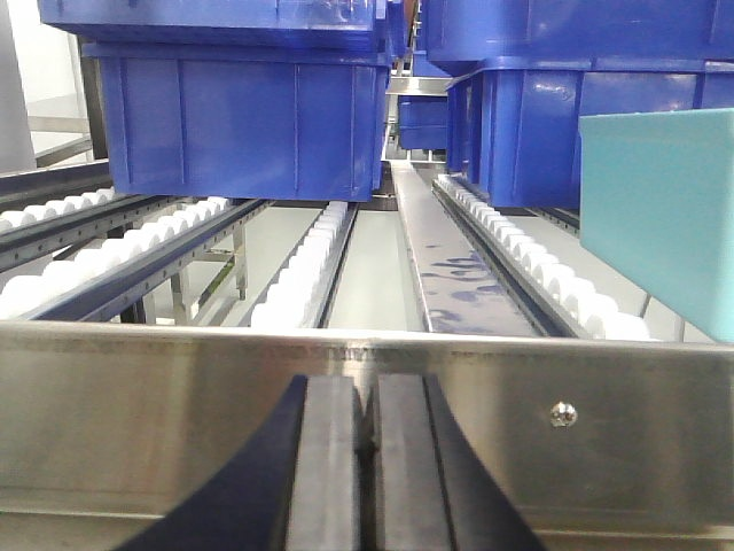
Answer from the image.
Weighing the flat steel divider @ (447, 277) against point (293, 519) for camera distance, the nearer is point (293, 519).
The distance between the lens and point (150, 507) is 20.7 centimetres.
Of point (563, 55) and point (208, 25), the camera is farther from point (563, 55).
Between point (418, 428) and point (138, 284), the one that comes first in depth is point (418, 428).
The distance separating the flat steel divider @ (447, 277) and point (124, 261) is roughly 23.0 centimetres.
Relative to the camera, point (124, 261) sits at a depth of 40.4 centimetres.
